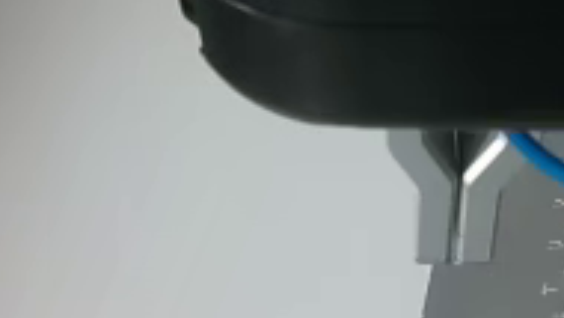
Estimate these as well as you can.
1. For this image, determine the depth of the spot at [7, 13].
The camera is 58.0 cm from the spot at [7, 13].
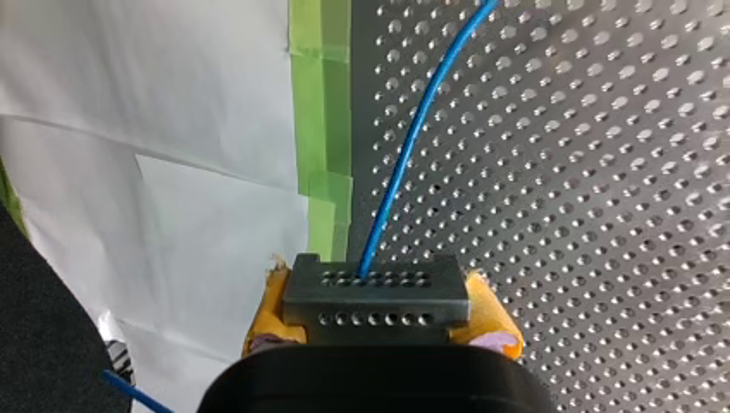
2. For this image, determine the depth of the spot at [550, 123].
The camera is 37.2 cm from the spot at [550, 123].
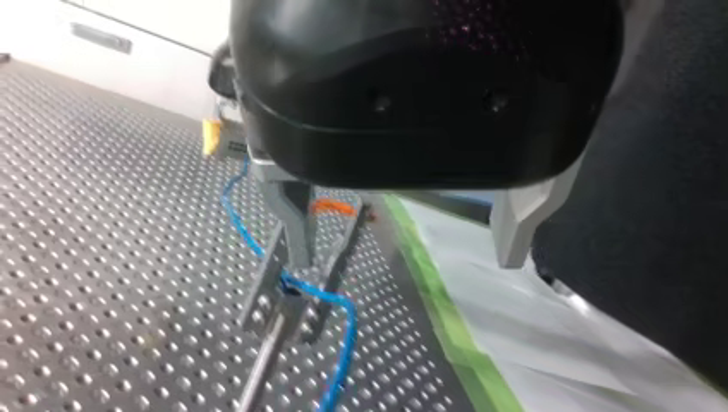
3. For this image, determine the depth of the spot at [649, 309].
The camera is 73.9 cm from the spot at [649, 309].
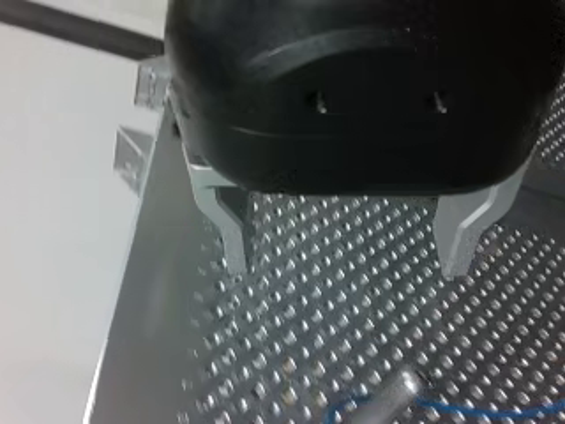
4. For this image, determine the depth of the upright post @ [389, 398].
The camera is 19.1 cm from the upright post @ [389, 398].
